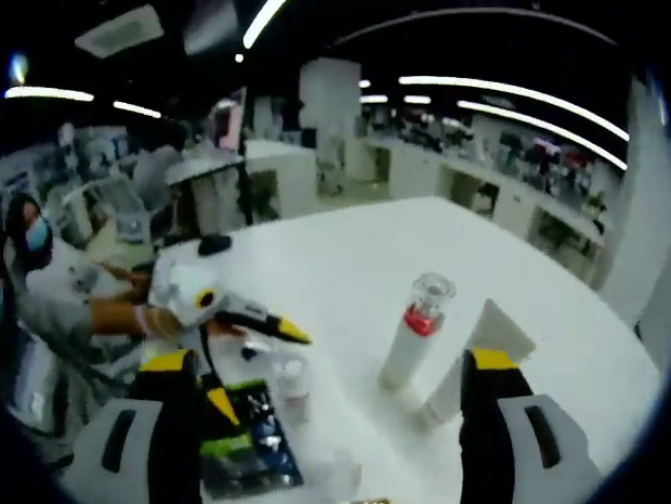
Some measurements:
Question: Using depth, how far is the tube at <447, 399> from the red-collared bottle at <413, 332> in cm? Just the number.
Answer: 8.7

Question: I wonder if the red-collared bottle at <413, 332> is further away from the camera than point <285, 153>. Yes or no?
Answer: No.

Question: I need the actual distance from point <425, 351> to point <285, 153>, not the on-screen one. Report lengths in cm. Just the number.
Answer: 203.3

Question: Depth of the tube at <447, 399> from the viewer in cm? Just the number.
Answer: 18.2

